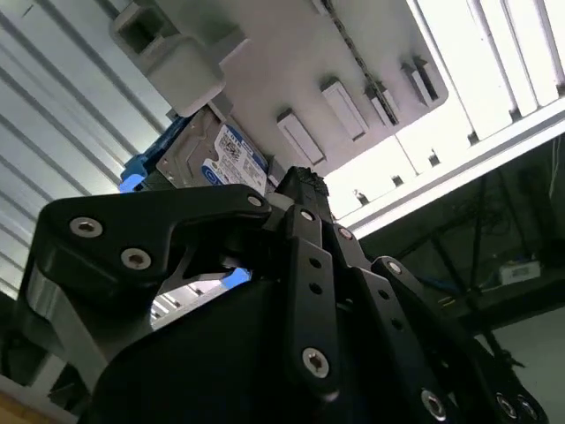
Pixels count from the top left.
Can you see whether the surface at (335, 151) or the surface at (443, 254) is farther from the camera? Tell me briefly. The surface at (443, 254).
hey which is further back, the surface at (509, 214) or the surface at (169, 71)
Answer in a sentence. The surface at (509, 214) is more distant.
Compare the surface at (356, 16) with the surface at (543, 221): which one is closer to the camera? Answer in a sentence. It's the surface at (356, 16).
